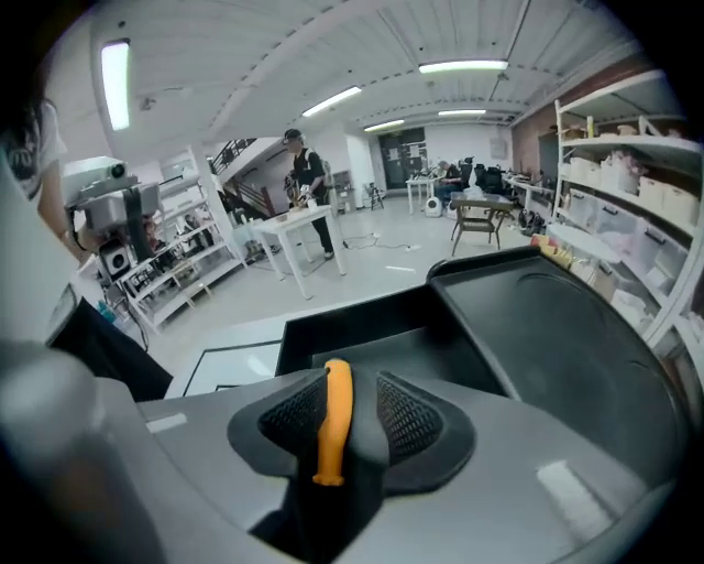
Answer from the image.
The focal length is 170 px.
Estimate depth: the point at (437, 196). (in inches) 128 inches
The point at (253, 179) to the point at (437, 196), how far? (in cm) 614 centimetres
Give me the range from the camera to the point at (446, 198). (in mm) 3219 millimetres
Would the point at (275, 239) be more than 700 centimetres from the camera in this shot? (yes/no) No
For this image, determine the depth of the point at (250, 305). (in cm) 178 centimetres
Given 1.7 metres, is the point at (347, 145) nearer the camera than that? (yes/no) No
